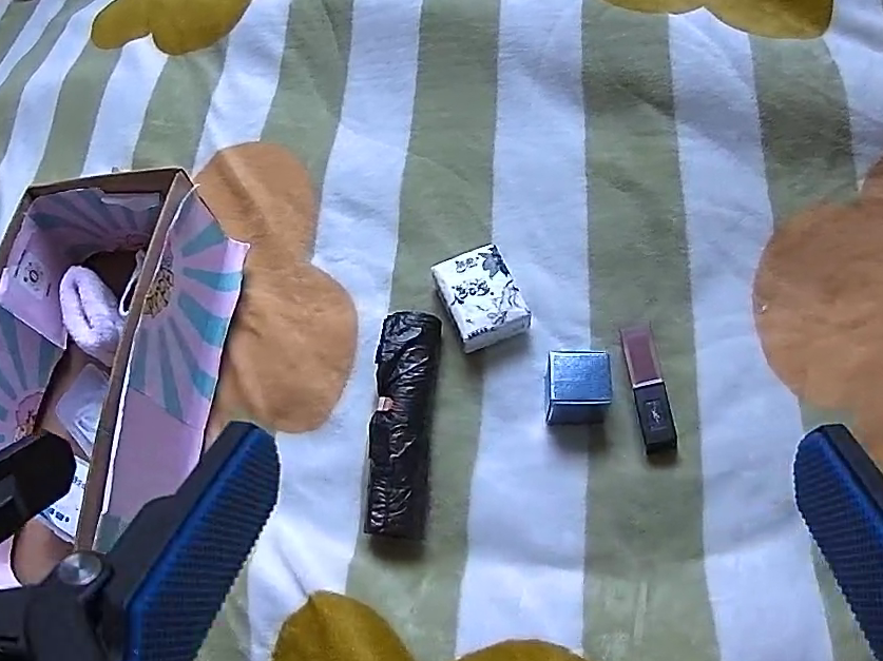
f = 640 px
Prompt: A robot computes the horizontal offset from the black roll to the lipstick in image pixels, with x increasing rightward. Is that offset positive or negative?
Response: positive

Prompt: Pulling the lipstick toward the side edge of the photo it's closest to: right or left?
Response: right

